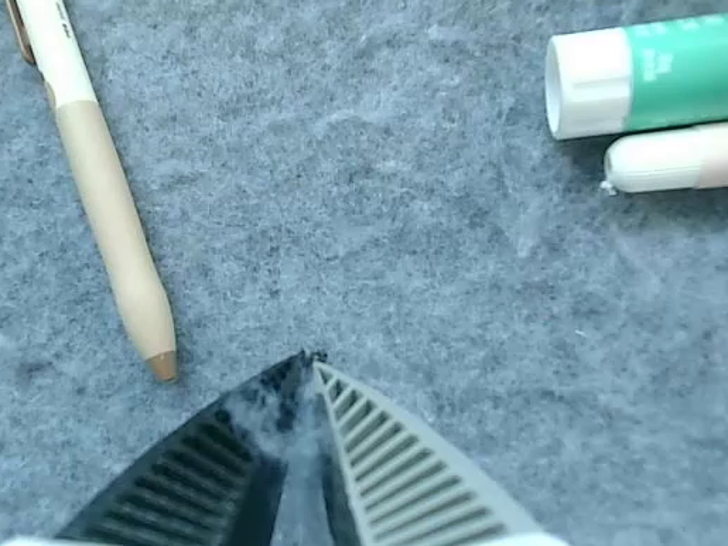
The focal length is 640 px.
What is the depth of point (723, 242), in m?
0.119
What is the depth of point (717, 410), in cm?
11.7
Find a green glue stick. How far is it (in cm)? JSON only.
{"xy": [659, 71], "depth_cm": 11.9}
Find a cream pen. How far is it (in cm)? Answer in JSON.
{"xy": [694, 160], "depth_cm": 12.0}
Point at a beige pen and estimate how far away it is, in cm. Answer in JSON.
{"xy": [88, 166], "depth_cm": 14.1}
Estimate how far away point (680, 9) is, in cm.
12.5
